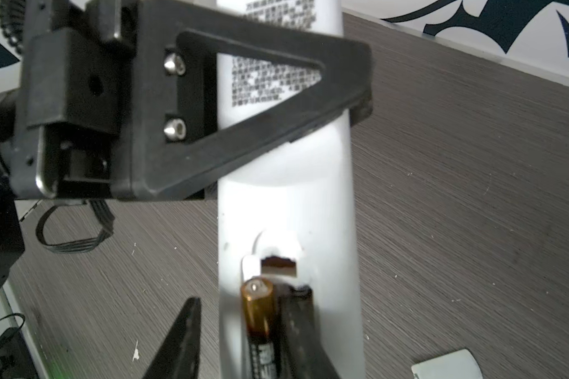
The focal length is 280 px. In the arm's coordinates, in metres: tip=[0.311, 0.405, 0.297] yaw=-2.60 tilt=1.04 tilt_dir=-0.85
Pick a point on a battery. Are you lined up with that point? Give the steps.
Battery: at (261, 317)
Going straight down, the gripper lands at: (239, 310)
Error right in the picture ≈ 0.010 m
Error up in the picture ≈ -0.003 m
Picture right, in the arm's axes = (cos(yaw), sin(yaw)) = (cos(-2.60), sin(-2.60)) = (-0.857, -0.516)
Picture up, in the arm's axes = (-sin(yaw), cos(yaw)) = (0.516, -0.857)
Move = error right × picture right + error up × picture up = 0.010 × (-0.857, -0.516) + (-0.003) × (0.516, -0.857) = (-0.010, -0.003) m
New position = tip + move = (0.311, 0.405) + (-0.010, -0.003) = (0.301, 0.402) m
Distance to move = √((-0.010)² + (-0.003)²) = 0.010 m
Lined up (within 0.02 m)? 0.010 < 0.02, so yes
